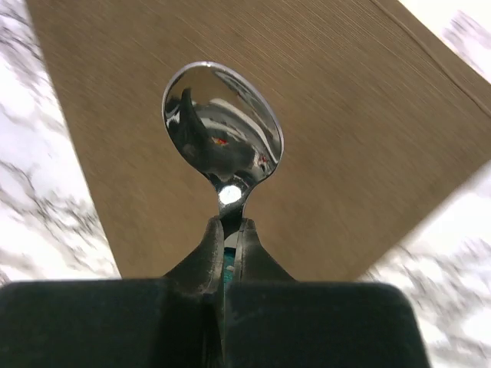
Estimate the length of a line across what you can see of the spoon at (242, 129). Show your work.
Physical size ≈ 4.2 cm
Opposite edges: (187, 161), (273, 113)
Apparent size = sqrt((273 - 187)^2 + (161 - 113)^2) = 98 px
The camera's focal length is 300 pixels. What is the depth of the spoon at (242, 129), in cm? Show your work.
Depth = focal length * physical size / apparent size = 300 * 4.2 / 98 = 12.9 cm
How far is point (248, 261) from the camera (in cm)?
9.0
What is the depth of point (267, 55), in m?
0.21
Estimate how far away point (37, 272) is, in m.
0.30
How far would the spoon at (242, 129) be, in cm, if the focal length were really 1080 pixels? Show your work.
Depth = focal length * physical size / apparent size = 1080 * 4.2 / 98 = 46.3 cm
